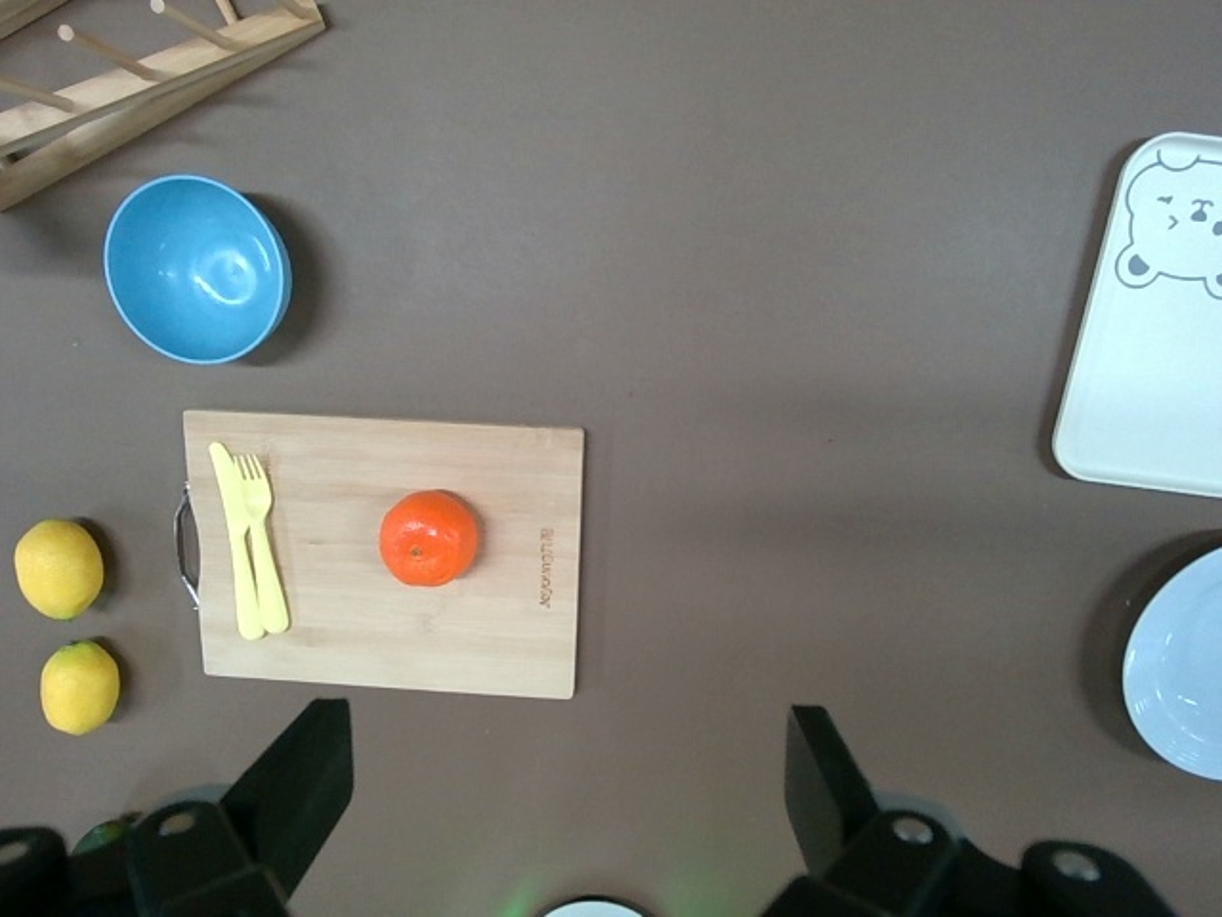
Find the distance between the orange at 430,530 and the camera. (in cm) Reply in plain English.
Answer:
The orange at 430,530 appears at a camera distance of 55.6 centimetres.
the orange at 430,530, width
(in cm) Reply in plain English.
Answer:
The orange at 430,530 is approximately 7.4 centimetres in width.
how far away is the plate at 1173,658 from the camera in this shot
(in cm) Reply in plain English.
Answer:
The plate at 1173,658 has a depth from the camera of 62.3 centimetres.
